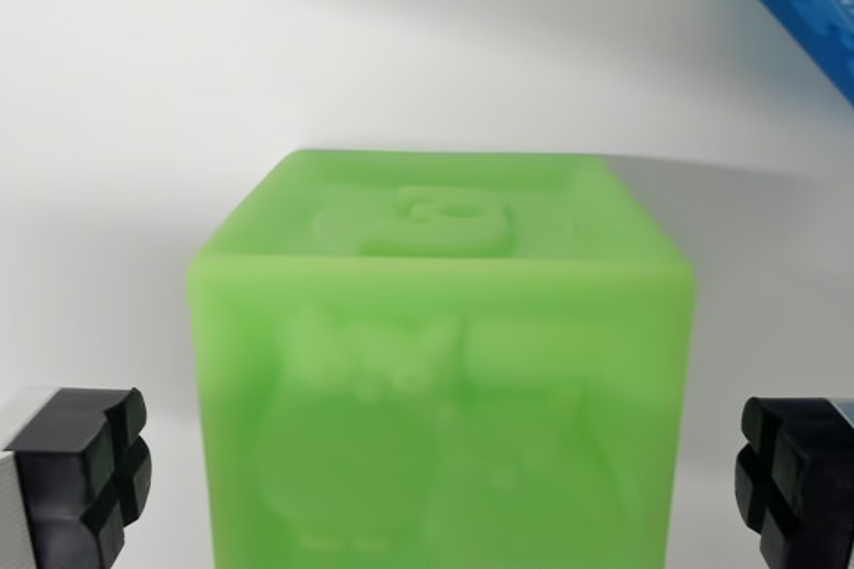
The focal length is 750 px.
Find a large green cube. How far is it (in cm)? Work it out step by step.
Position in the image: (442, 339)
Edge pixels: (197, 360), (686, 360)
Span in the image = 686 − 197 = 489 px
Actual span ≈ 5.4 cm
Depth = focal length × actual span ÷ span in the image = 750 × 5.4 ÷ 489 = 8.3 cm
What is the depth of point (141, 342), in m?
0.140
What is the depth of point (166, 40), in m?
0.124
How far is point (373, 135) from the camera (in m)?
0.129
